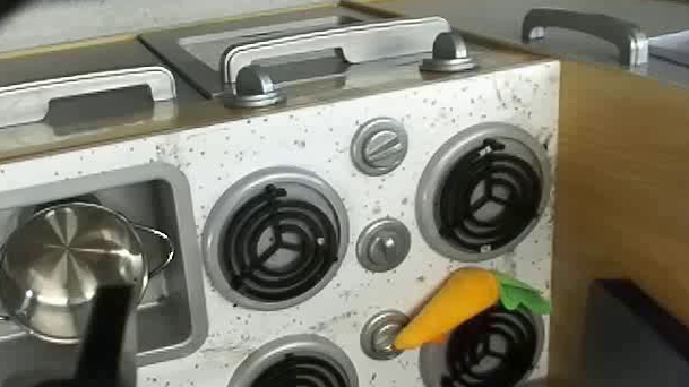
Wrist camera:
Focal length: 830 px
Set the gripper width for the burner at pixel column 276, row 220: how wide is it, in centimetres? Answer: 13.0 cm
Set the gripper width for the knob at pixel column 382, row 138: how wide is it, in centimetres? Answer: 5.2 cm
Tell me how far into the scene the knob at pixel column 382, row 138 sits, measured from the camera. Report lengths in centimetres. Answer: 75.0 cm
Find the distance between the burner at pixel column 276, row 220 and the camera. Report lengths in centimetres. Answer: 75.0 cm
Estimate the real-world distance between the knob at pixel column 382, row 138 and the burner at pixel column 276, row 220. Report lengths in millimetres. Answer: 121 mm
